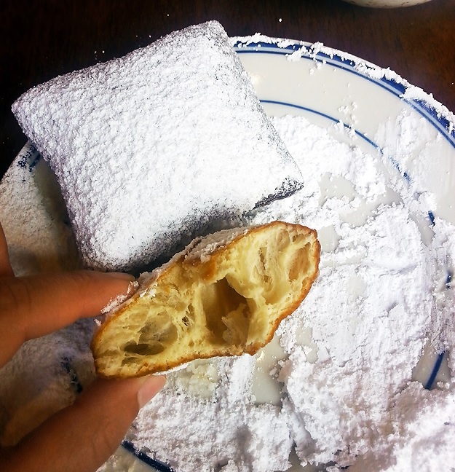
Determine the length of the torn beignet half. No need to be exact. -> 75 mm
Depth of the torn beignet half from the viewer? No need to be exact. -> 232 mm
